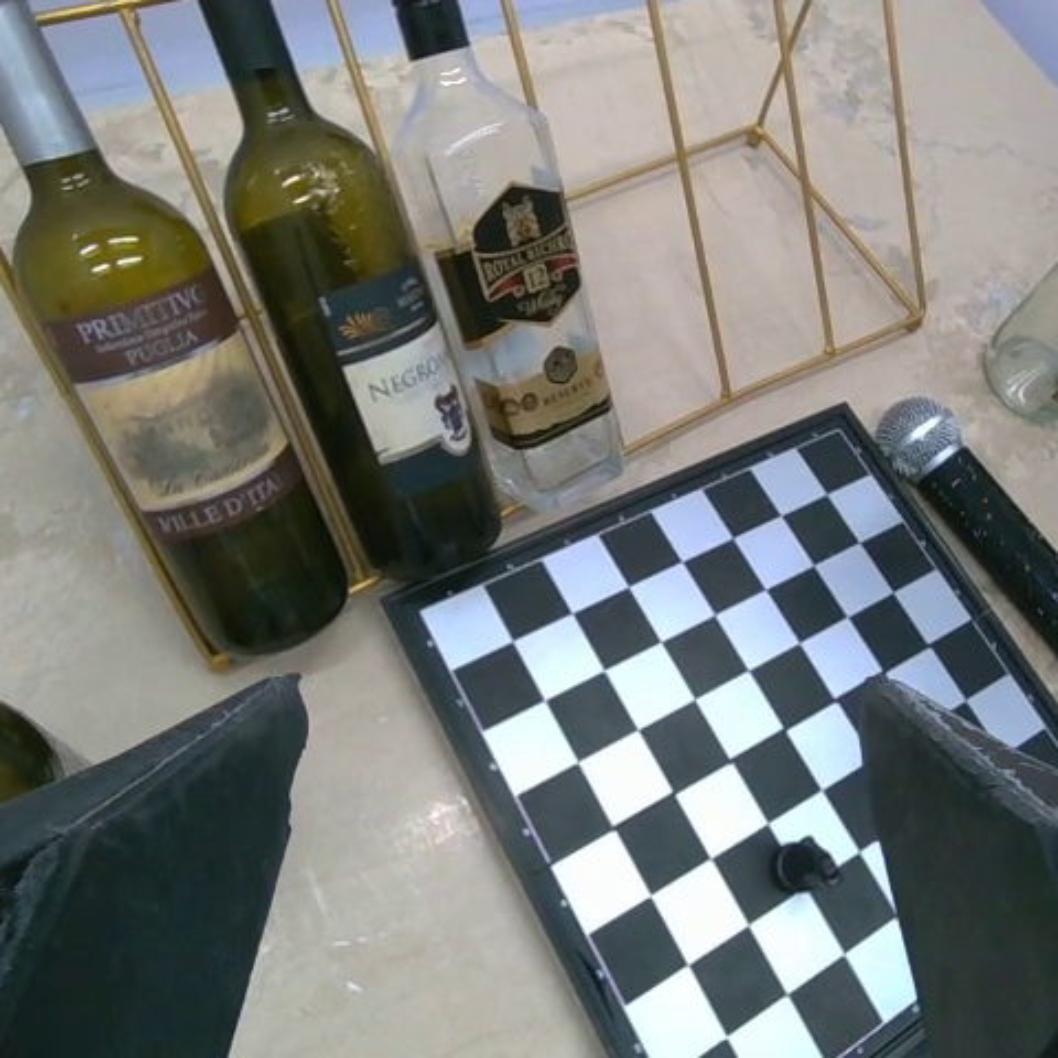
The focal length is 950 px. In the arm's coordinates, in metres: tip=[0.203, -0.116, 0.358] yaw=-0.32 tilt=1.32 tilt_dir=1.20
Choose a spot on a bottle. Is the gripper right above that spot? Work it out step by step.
Bottle: pixel (113, 265)
Where the gripper would land: (464, 913)
Gap right in the image ≈ -0.161 m
Gap up in the image ≈ 0.210 m
Image right, in the arm's axes = (cos(yaw), sin(yaw)) = (cos(-0.32), sin(-0.32)) = (0.949, -0.315)
Image up, in the arm's axes = (-sin(yaw), cos(yaw)) = (0.315, 0.949)
Move = gap right × image right + gap up × image up = -0.161 × (0.949, -0.315) + 0.210 × (0.315, 0.949) = (-0.087, 0.250) m
Goal = tip + move = (0.203, -0.116) + (-0.087, 0.250) = (0.116, 0.134) m
Distance to move = √((-0.087)² + 0.250²) = 0.265 m
Lined up (within 0.02 m)? 0.265 ≥ 0.02, so no
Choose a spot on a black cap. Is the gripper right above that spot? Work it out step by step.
Black cap: pixel (426, 45)
Where the gripper would land: (464, 913)
Gap right in the image ≈ -0.057 m
Gap up in the image ≈ 0.340 m
Image right, in the arm's axes = (cos(yaw), sin(yaw)) = (cos(-0.32), sin(-0.32)) = (0.949, -0.315)
Image up, in the arm's axes = (-sin(yaw), cos(yaw)) = (0.315, 0.949)
Move = gap right × image right + gap up × image up = -0.057 × (0.949, -0.315) + 0.340 × (0.315, 0.949) = (0.053, 0.341) m
Goal = tip + move = (0.203, -0.116) + (0.053, 0.341) = (0.256, 0.225) m
Distance to move = √(0.053² + 0.341²) = 0.345 m
Lined up (within 0.02 m)? 0.345 ≥ 0.02, so no
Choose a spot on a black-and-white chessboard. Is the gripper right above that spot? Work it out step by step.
Black-and-white chessboard: pixel (646, 651)
Where the gripper would land: (464, 913)
Gap right in the image ≈ 0.084 m
Gap up in the image ≈ 0.131 m
Image right, in the arm's axes = (cos(yaw), sin(yaw)) = (cos(-0.32), sin(-0.32)) = (0.949, -0.315)
Image up, in the arm's axes = (-sin(yaw), cos(yaw)) = (0.315, 0.949)
Move = gap right × image right + gap up × image up = 0.084 × (0.949, -0.315) + 0.131 × (0.315, 0.949) = (0.121, 0.098) m
Goal = tip + move = (0.203, -0.116) + (0.121, 0.098) = (0.324, -0.018) m
Distance to move = √(0.121² + 0.098²) = 0.156 m
Lined up (within 0.02 m)? 0.156 ≥ 0.02, so no
